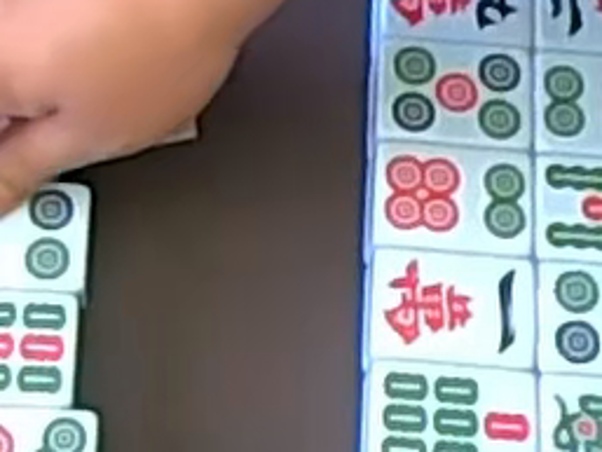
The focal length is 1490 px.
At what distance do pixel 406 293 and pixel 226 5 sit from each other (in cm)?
11.9

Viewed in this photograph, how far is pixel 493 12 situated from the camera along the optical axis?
512 mm

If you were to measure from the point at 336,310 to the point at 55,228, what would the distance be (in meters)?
0.105

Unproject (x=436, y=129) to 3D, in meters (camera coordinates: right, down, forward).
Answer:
(0.045, -0.032, 0.497)

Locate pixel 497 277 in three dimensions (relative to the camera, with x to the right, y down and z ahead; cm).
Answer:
(6.2, 1.6, 48.3)

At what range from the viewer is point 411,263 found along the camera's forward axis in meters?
0.482

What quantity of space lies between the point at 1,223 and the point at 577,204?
0.187 metres

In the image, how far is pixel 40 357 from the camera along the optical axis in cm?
45.9

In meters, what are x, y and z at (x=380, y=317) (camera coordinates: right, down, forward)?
(0.025, 0.029, 0.476)

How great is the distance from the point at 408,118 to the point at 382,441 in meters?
0.108

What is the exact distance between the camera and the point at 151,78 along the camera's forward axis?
1.387 feet

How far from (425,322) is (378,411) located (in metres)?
0.032

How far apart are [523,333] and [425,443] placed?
0.048 metres

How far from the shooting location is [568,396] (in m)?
0.472

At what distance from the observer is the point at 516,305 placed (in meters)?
0.480

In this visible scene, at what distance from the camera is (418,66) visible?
50.4 cm

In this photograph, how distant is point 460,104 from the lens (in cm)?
50.1

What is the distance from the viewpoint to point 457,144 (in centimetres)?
49.6
